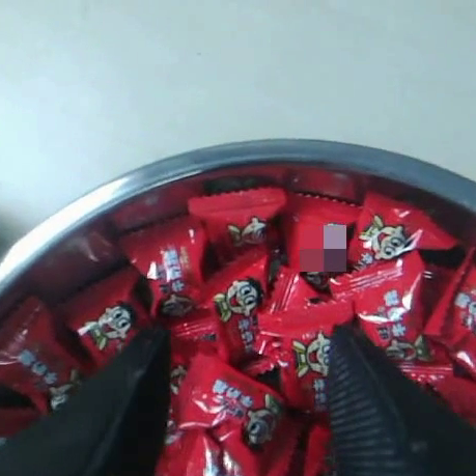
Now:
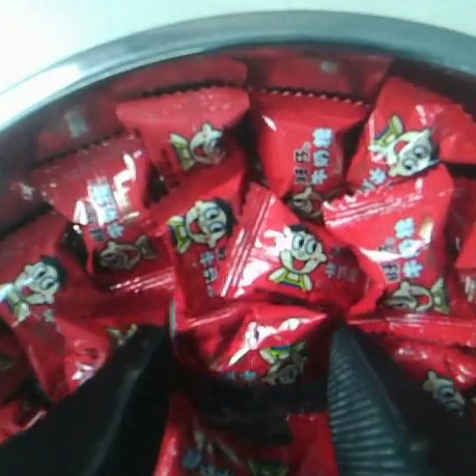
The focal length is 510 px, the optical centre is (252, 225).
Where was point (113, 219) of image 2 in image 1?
[177, 277]
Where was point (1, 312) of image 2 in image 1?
[85, 342]
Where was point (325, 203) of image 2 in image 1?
[331, 279]
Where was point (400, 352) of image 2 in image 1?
hidden
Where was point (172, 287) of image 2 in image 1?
[214, 336]
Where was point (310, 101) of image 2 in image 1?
[326, 202]
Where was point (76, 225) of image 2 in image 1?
[148, 279]
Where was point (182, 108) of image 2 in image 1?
[234, 203]
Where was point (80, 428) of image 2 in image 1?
on the gripper
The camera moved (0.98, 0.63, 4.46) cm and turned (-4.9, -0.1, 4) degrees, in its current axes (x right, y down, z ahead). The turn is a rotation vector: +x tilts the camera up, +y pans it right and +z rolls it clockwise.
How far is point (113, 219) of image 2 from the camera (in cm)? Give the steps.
Match in image 1: (177, 277)
Lens distortion: small
Corrected for the turn = (177, 277) rotated by (4.9, 0.1, -4) degrees = (181, 238)
Parallax in x = 181 - 113 = 68 px
Pixels from centre = 181 - 252 = -71 px
Depth = (focal length * move right - pixels from centre * move ahead) / parallax = (510 * 0.98 - (-71) * 4.46) / 68 = (499.8 - (-316.66)) / 68 = 816.46 / 68 = 12.0 cm
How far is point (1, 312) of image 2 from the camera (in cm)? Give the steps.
Match in image 1: (85, 342)
Lens distortion: small
Corrected for the turn = (85, 342) rotated by (4.9, 0.1, -4) degrees = (96, 308)
Parallax in x = 96 - 1 = 95 px
Pixels from centre = 96 - 252 = -156 px
Depth = (focal length * move right - pixels from centre * move ahead) / parallax = (510 * 0.98 - (-156) * 4.46) / 95 = (499.8 - (-695.76)) / 95 = 1195.56 / 95 = 12.6 cm
